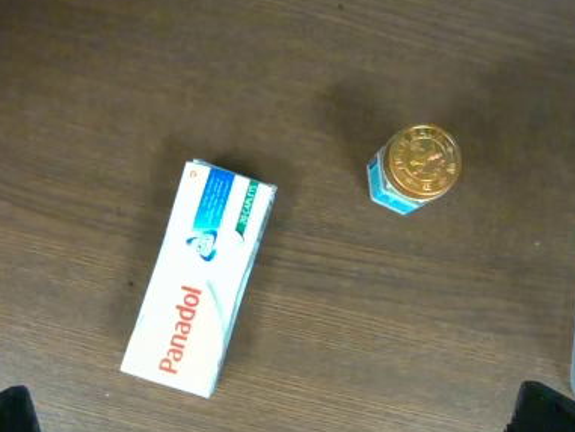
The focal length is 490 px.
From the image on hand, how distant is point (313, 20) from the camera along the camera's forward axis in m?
0.324

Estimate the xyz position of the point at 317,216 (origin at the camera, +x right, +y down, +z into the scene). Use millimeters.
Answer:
(18, 1, 302)

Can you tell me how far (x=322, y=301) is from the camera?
0.294 metres

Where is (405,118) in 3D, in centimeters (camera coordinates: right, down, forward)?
(7.5, -6.2, 31.6)

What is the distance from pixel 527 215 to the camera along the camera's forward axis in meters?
0.310

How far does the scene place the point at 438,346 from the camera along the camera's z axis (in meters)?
0.294

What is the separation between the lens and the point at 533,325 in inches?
11.78

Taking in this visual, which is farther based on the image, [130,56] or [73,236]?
[130,56]

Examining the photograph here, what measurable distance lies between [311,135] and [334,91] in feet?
0.107

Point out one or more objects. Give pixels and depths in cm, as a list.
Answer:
- gold-lidded jar [417, 168]: 25.8 cm
- Panadol box [198, 280]: 26.2 cm

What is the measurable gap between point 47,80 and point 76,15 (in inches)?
1.83

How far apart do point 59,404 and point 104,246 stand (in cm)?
9.4

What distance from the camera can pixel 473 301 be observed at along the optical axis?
0.982 feet

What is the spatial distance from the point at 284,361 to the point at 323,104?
0.161 meters

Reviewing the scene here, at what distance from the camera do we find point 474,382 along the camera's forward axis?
292mm

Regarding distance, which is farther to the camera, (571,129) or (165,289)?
(571,129)

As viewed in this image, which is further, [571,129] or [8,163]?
[571,129]

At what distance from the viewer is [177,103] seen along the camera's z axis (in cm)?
30.9
